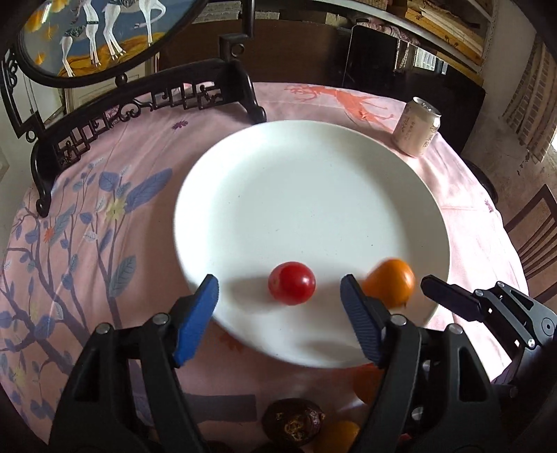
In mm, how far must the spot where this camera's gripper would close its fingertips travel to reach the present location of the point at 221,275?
47

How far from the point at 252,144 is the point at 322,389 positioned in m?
0.236

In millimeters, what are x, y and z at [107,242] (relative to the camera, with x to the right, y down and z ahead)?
(-170, 21, 161)

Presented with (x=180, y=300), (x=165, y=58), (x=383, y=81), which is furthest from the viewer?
(x=383, y=81)

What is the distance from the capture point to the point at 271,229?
0.609ft

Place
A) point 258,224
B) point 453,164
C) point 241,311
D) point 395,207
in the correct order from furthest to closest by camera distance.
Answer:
1. point 453,164
2. point 395,207
3. point 258,224
4. point 241,311

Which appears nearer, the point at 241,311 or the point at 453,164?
the point at 241,311

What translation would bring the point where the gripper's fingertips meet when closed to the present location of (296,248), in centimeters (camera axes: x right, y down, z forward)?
(1.5, -1.2, 4.7)

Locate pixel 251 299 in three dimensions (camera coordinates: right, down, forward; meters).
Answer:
(-0.019, 0.056, 0.146)

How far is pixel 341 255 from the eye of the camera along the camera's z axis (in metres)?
0.178

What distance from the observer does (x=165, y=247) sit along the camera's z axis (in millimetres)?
162

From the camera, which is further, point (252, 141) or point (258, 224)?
point (252, 141)

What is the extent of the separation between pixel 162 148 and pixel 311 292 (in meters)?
0.252

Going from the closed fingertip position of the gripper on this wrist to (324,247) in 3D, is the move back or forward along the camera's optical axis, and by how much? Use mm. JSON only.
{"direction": "forward", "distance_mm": 50}

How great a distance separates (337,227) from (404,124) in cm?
22.4

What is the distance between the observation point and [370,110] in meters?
0.371

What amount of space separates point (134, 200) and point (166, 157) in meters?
0.073

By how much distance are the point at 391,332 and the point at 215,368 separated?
119 millimetres

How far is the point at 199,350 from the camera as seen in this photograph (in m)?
0.125

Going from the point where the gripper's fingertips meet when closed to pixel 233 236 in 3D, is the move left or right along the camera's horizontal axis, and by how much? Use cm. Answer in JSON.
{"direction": "left", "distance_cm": 3.7}

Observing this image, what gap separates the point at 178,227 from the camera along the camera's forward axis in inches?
5.70

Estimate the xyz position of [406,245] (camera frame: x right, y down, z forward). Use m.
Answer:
(0.128, 0.024, 0.186)

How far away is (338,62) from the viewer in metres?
0.750

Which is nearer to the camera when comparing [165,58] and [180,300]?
[180,300]

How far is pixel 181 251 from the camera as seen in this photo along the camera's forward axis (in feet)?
0.443

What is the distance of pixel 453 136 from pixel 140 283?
1.520m

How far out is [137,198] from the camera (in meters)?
0.188
